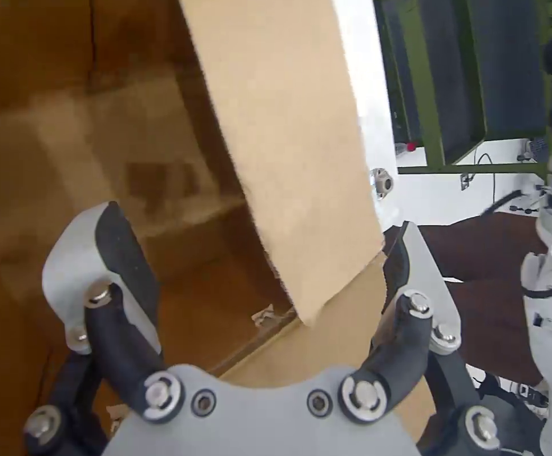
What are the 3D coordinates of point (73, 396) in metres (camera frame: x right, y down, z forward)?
(-0.056, 0.047, 0.073)

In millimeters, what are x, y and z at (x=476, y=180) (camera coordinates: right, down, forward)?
(1525, -355, 2053)

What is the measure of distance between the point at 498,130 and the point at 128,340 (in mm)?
1347

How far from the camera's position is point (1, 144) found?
0.690 ft

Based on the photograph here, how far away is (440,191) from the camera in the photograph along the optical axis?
1.776m

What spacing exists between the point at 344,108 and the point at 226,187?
6.92 inches

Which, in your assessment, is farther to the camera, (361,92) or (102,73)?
(361,92)

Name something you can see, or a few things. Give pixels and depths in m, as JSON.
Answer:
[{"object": "cardboard box", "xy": [23, 147], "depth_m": 0.219}]

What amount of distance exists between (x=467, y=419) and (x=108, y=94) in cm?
33.0

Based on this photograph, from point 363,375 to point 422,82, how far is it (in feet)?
3.230

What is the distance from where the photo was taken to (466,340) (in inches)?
25.07

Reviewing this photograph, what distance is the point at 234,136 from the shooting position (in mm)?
157

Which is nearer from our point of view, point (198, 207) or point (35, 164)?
point (35, 164)

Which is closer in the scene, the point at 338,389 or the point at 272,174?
the point at 338,389

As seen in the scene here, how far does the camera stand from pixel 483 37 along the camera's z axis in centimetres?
89.7

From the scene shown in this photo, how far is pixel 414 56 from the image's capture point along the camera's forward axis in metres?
0.786

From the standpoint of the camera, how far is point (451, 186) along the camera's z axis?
1850 millimetres

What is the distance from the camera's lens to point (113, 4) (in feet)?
0.466
